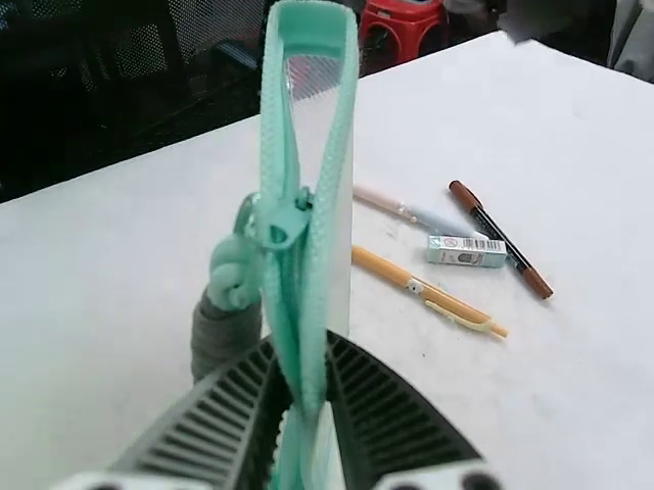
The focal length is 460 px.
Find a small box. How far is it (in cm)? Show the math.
Location: (475, 252)
Endpoints: (427, 248), (506, 255)
Span in pixels = √((506 - 427)² + (255 - 248)²) = 79 px
Physical span ≈ 6.0 cm
Depth = focal length · physical span / span in pixels = 460 · 6.0 / 79 = 34.9 cm
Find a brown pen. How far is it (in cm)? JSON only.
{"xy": [462, 193], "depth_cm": 42.5}
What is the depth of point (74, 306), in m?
0.351
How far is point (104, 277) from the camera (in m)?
0.369
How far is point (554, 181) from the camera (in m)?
0.436
